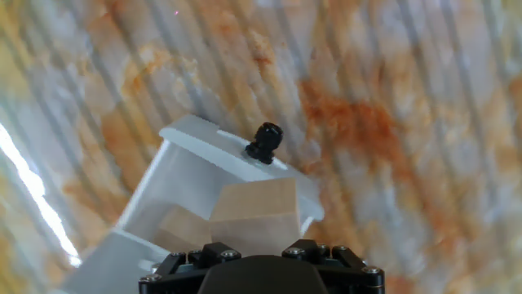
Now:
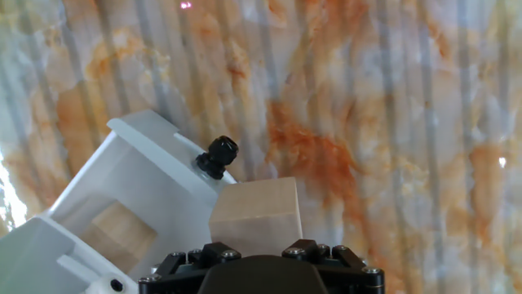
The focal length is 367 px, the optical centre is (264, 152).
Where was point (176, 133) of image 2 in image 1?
[219, 130]
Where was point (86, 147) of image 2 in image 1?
[137, 161]
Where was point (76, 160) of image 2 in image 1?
[130, 175]
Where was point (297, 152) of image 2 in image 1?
[335, 123]
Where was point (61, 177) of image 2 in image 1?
[119, 193]
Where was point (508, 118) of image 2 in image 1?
out of view
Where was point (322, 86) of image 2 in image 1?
[348, 54]
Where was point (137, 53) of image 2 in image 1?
[165, 63]
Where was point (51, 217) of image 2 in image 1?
[124, 229]
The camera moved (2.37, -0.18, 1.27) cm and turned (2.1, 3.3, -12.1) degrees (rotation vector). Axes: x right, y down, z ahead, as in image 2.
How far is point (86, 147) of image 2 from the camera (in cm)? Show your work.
Same point in image 1: (137, 161)
Lens distortion: small
Without the rotation = (137, 161) rotated by (-2.1, -3.3, 12.1) degrees = (112, 145)
Shift in x = 112 - 86 = 26 px
Pixels from centre = 112 - 264 = -152 px
Depth = (focal length * move right - pixels from centre * move ahead) / shift = (367 * 2.37 - (-152) * 1.27) / 26 = (869.79 - (-193.04)) / 26 = 1062.83 / 26 = 40.9 cm
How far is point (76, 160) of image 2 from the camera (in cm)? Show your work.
Same point in image 1: (130, 175)
Lens distortion: small
Without the rotation = (130, 175) rotated by (-2.1, -3.3, 12.1) degrees = (102, 158)
Shift in x = 102 - 76 = 26 px
Pixels from centre = 102 - 264 = -162 px
Depth = (focal length * move right - pixels from centre * move ahead) / shift = (367 * 2.37 - (-162) * 1.27) / 26 = (869.79 - (-205.74)) / 26 = 1075.53 / 26 = 41.4 cm
